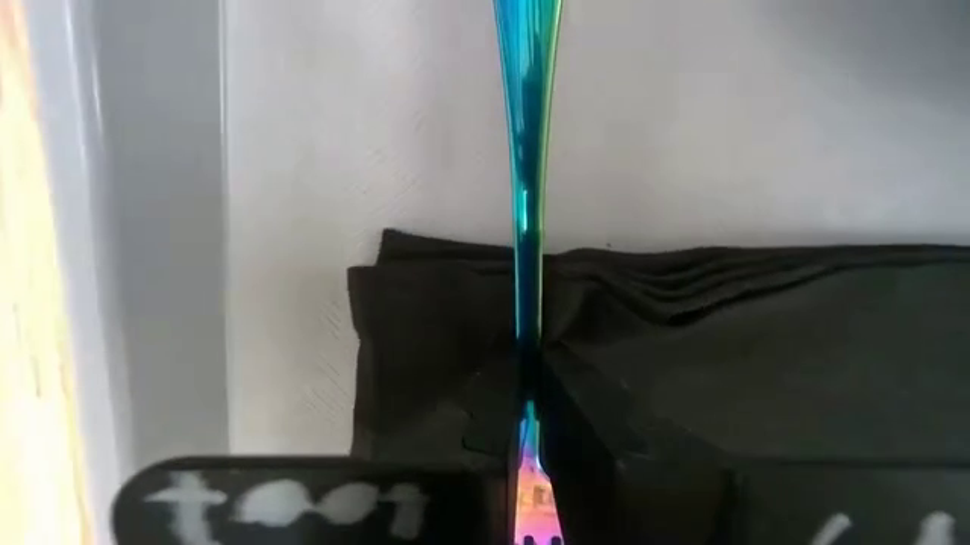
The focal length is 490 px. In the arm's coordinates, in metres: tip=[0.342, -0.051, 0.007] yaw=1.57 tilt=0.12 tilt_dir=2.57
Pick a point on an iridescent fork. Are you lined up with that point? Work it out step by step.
Iridescent fork: at (525, 227)
Going straight down, the gripper lands at: (524, 334)
Gap right in the picture ≈ 0.000 m
Gap up in the picture ≈ 0.028 m
Picture right, in the arm's axes = (cos(yaw), sin(yaw)) = (cos(1.57), sin(1.57)) = (0.001, 1.000)
Picture up, in the arm's axes = (-sin(yaw), cos(yaw)) = (-1.000, 0.001)
Move = gap right × picture right + gap up × picture up = 0.000 × (0.001, 1.000) + 0.028 × (-1.000, 0.001) = (-0.028, 0.000) m
Goal = tip + move = (0.342, -0.051) + (-0.028, 0.000) = (0.314, -0.051) m
Length of the move = √((-0.028)² + 0.000²) = 0.028 m
Lined up (within 0.02 m)? 0.028 ≥ 0.02, so no
